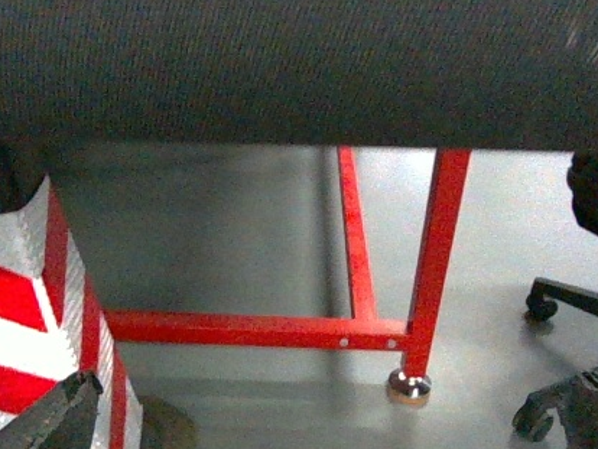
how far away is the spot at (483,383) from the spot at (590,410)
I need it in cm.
108.5 cm
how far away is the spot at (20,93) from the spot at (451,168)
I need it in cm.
71.9 cm
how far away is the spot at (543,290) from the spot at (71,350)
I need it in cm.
98.8 cm
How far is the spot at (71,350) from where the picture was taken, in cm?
62.3 cm
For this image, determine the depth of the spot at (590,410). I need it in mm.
93 mm
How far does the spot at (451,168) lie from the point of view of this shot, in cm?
81.2 cm
